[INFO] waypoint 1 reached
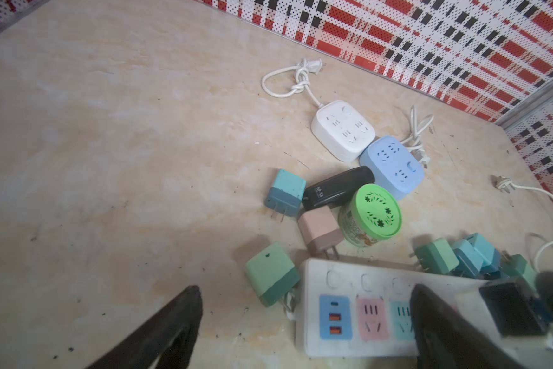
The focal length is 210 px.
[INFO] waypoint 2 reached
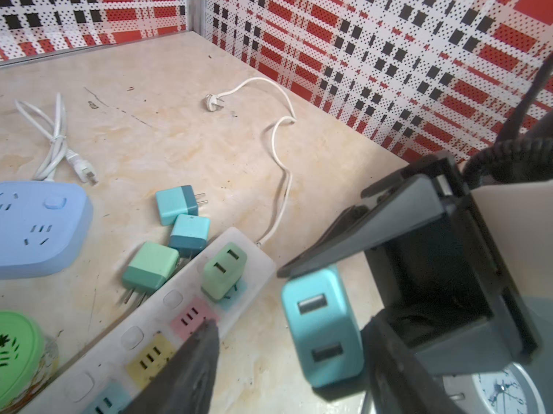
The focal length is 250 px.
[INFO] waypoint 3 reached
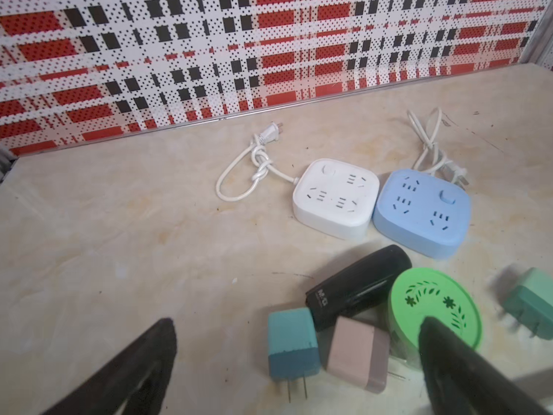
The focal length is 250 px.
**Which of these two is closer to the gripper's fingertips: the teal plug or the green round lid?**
the green round lid

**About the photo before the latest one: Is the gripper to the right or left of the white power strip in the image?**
right

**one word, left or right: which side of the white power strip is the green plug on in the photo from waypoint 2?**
right

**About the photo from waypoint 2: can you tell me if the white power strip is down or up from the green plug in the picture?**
down

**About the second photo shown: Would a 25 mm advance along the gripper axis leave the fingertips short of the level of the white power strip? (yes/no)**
yes

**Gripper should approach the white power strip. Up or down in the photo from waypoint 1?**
down

